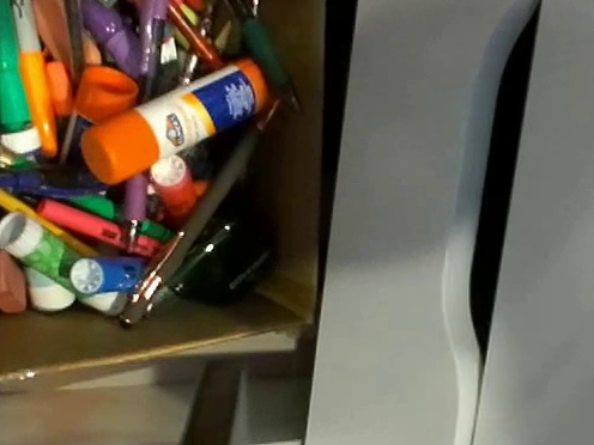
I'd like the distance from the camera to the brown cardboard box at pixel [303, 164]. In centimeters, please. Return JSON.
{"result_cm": 45.6}
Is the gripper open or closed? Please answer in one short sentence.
No gripper fingers are clearly visible in the photo, so its state cannot be determined.
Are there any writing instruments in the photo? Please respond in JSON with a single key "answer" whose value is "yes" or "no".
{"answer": "yes"}
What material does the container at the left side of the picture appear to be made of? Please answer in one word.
Cardboard
